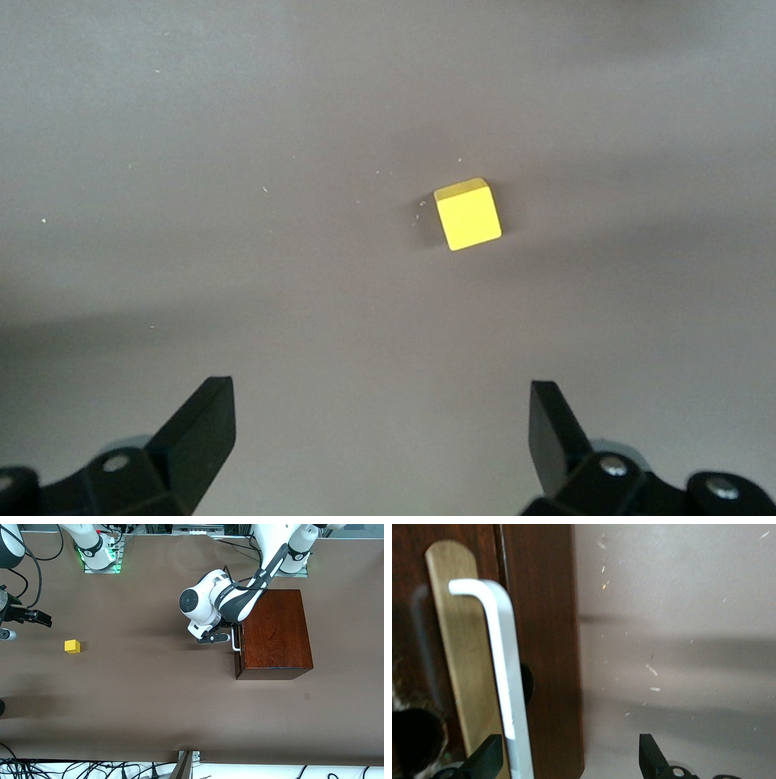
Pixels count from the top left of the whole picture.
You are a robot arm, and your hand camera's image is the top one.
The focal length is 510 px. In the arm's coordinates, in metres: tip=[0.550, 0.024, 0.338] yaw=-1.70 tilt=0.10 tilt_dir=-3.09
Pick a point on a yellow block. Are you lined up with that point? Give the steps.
Yellow block: at (467, 214)
Spot straight below the gripper: (398, 196)
Gap right in the picture ≈ 0.062 m
Gap up in the picture ≈ -0.008 m
Picture right, in the arm's axes = (cos(yaw), sin(yaw)) = (cos(-1.70), sin(-1.70)) = (-0.129, -0.992)
Picture up, in the arm's axes = (-sin(yaw), cos(yaw)) = (0.992, -0.129)
Move = gap right × picture right + gap up × picture up = 0.062 × (-0.129, -0.992) + (-0.008) × (0.992, -0.129) = (-0.016, -0.060) m
Goal = tip + move = (0.550, 0.024) + (-0.016, -0.060) = (0.534, -0.036) m
Distance to move = √((-0.016)² + (-0.060)²) = 0.062 m
Lined up (within 0.02 m)? 0.062 ≥ 0.02, so no
